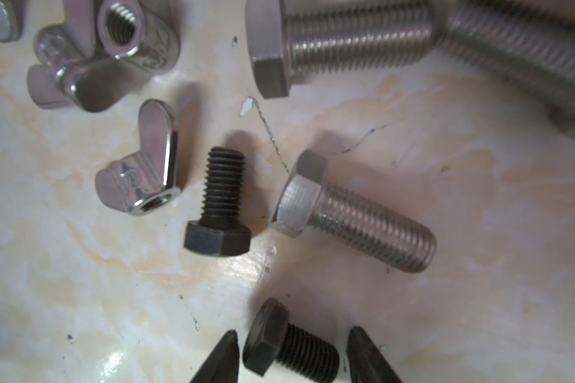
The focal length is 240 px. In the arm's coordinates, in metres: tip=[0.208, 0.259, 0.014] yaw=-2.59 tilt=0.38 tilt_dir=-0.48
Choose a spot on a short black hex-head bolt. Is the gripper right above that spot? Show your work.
Short black hex-head bolt: pixel (293, 354)
Spot straight below the gripper: (297, 347)
Gap right in the image ≈ -0.001 m
Gap up in the image ≈ 0.001 m
Image right, in the arm's axes = (cos(yaw), sin(yaw)) = (cos(-2.59), sin(-2.59)) = (-0.852, -0.524)
Image up, in the arm's axes = (-sin(yaw), cos(yaw)) = (0.524, -0.852)
Move = gap right × image right + gap up × image up = -0.001 × (-0.852, -0.524) + 0.001 × (0.524, -0.852) = (0.001, 0.000) m
Target = tip + move = (0.208, 0.259) + (0.001, 0.000) = (0.209, 0.259) m
Distance to move = √(0.001² + 0.000²) = 0.001 m
Lined up (within 0.02 m)? 0.001 < 0.02, so yes
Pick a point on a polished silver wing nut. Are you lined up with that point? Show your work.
Polished silver wing nut: pixel (140, 178)
Spot straight below the gripper: (297, 347)
Gap right in the image ≈ -0.054 m
Gap up in the image ≈ 0.061 m
Image right, in the arm's axes = (cos(yaw), sin(yaw)) = (cos(-2.59), sin(-2.59)) = (-0.852, -0.524)
Image up, in the arm's axes = (-sin(yaw), cos(yaw)) = (0.524, -0.852)
Move = gap right × image right + gap up × image up = -0.054 × (-0.852, -0.524) + 0.061 × (0.524, -0.852) = (0.078, -0.024) m
Target = tip + move = (0.208, 0.259) + (0.078, -0.024) = (0.286, 0.235) m
Distance to move = √(0.078² + (-0.024)²) = 0.082 m
Lined up (within 0.02 m)? 0.082 ≥ 0.02, so no
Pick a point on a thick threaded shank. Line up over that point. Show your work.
Thick threaded shank: pixel (357, 223)
Spot straight below the gripper: (297, 347)
Gap right in the image ≈ 0.021 m
Gap up in the image ≈ 0.049 m
Image right, in the arm's axes = (cos(yaw), sin(yaw)) = (cos(-2.59), sin(-2.59)) = (-0.852, -0.524)
Image up, in the arm's axes = (-sin(yaw), cos(yaw)) = (0.524, -0.852)
Move = gap right × image right + gap up × image up = 0.021 × (-0.852, -0.524) + 0.049 × (0.524, -0.852) = (0.008, -0.053) m
Target = tip + move = (0.208, 0.259) + (0.008, -0.053) = (0.216, 0.206) m
Distance to move = √(0.008² + (-0.053)²) = 0.054 m
Lined up before the move (within 0.02 m)? 0.054 ≥ 0.02, so no
